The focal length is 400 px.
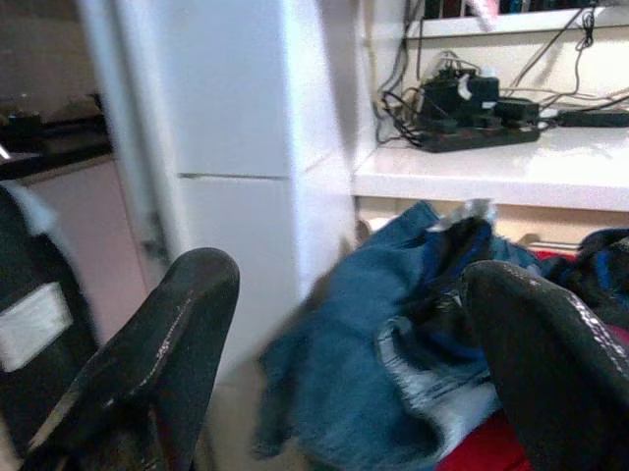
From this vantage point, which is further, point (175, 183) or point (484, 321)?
point (175, 183)

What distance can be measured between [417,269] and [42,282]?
0.34m

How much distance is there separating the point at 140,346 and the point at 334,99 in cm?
42.5

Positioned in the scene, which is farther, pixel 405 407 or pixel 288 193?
pixel 288 193

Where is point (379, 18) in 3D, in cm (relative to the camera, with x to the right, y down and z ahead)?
(9.6, -33.6, 61.8)

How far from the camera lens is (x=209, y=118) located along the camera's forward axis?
36.0 cm

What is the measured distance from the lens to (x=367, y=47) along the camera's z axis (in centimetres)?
57.3

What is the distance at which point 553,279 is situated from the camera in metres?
0.34

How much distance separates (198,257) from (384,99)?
2.225ft

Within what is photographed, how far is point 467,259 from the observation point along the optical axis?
358 mm

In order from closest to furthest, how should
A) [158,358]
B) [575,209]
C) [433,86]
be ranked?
[158,358]
[575,209]
[433,86]

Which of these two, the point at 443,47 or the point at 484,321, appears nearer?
the point at 484,321

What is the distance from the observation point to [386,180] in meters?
0.57

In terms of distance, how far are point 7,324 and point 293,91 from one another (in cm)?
29.9

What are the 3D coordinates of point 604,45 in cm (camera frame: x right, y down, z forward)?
(60.2, -39.6, 83.4)

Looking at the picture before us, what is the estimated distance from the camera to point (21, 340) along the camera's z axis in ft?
1.08

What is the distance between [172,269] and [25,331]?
335 mm

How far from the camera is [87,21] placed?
1.135ft

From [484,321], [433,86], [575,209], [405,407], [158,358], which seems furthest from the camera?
[433,86]

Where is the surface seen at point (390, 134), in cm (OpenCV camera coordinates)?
(14.0, -19.1, 76.6)

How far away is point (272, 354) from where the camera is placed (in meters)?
0.37

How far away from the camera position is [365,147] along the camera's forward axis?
62.4 cm

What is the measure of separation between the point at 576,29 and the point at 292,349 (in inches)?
36.33
